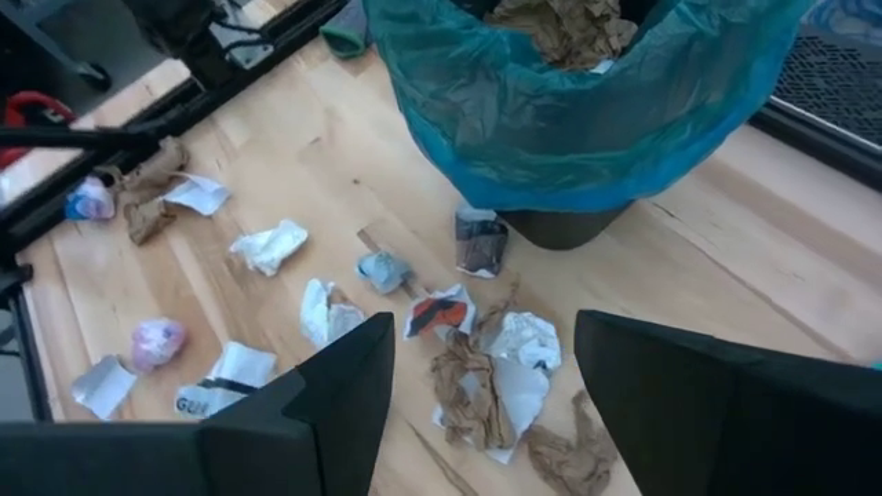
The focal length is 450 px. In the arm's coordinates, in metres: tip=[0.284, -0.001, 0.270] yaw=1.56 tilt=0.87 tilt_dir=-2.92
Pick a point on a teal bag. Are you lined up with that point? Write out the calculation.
Teal bag: pixel (546, 138)
Spot straight below the gripper: (549, 435)
Error right in the picture ≈ 0.022 m
Error up in the picture ≈ 0.118 m
Picture right, in the arm's axes = (cos(yaw), sin(yaw)) = (cos(1.56), sin(1.56)) = (0.011, 1.000)
Picture up, in the arm's axes = (-sin(yaw), cos(yaw)) = (-1.000, 0.011)
Move = error right × picture right + error up × picture up = 0.022 × (0.011, 1.000) + 0.118 × (-1.000, 0.011) = (-0.118, 0.023) m
New position = tip + move = (0.284, -0.001) + (-0.118, 0.023) = (0.166, 0.022) m
Distance to move = √((-0.118)² + 0.023²) = 0.120 m
Lined up (within 0.02 m)? 0.120 ≥ 0.02, so no
